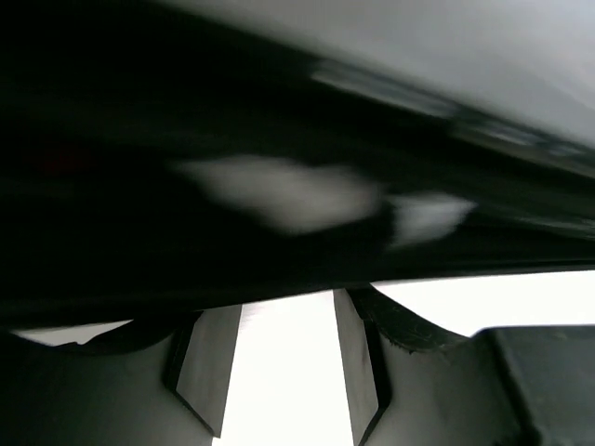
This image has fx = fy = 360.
What's the 3D distance point (311, 371) to point (293, 345)?

0.7 inches.

What's the 3D distance point (254, 326) to point (289, 380)?

1.3 inches.

What's the 3D distance point (390, 407) to point (533, 315)?

10.2 inches.

Determine whether point (311, 371) is located at a distance greater than 10 inches from the camera. Answer yes or no.

No.

What's the z-distance of point (390, 407) from the camera?

2.5 inches.

What distance separates point (533, 315) from the camera?

10.5 inches.

Checking: how far is point (330, 364) from my camera right now?

7.4 inches.

